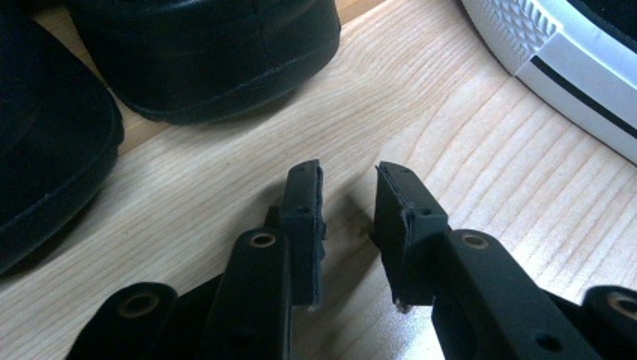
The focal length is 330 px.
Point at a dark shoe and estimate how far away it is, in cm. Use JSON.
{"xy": [197, 59], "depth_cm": 8.5}
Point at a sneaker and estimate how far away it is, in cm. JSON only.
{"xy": [562, 41], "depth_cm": 11.8}
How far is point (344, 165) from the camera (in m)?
0.119
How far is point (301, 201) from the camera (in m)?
0.077
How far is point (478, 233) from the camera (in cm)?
7.2
